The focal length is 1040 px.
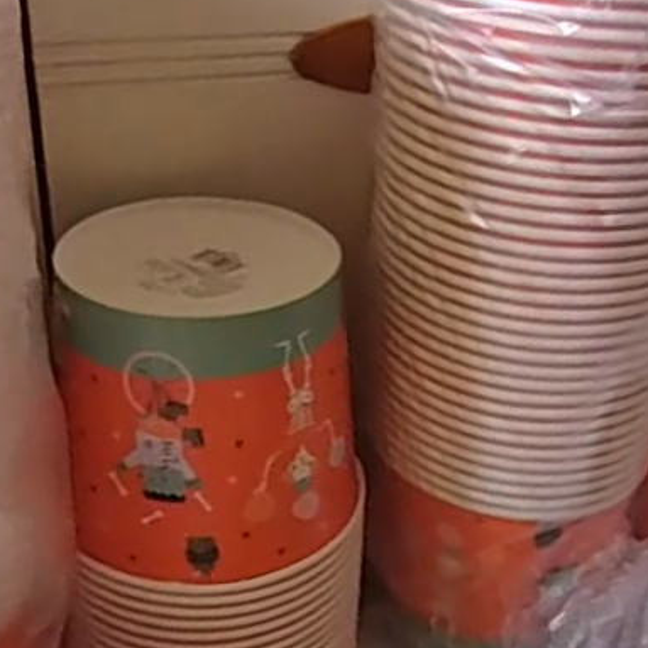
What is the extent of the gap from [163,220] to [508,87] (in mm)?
200

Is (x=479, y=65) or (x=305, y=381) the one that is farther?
(x=305, y=381)

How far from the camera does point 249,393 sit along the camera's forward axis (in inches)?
18.08

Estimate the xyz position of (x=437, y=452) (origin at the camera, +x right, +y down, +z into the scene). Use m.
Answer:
(0.058, 0.065, 0.524)

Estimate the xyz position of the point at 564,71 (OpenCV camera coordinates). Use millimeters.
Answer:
(97, -101, 409)

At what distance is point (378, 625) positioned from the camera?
62.3 centimetres

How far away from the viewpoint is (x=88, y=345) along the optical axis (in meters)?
0.46

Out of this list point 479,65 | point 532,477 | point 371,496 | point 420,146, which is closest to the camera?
point 479,65

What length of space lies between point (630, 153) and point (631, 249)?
0.05m

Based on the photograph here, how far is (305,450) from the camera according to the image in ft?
1.59

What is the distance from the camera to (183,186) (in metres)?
0.56

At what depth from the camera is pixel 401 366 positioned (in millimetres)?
517

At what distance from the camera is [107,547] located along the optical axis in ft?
1.62

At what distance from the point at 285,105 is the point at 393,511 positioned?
226mm

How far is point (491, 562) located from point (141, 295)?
0.781 feet

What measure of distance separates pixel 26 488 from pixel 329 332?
14.7 cm

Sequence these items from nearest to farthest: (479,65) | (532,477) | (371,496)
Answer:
(479,65) → (532,477) → (371,496)

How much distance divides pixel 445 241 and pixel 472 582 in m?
0.21

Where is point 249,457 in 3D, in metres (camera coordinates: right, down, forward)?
(-0.032, 0.060, 0.470)

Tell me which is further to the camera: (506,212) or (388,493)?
(388,493)

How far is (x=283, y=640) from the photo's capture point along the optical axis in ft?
1.82

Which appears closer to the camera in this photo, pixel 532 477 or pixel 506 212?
pixel 506 212

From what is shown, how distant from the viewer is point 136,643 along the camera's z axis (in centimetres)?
56.0
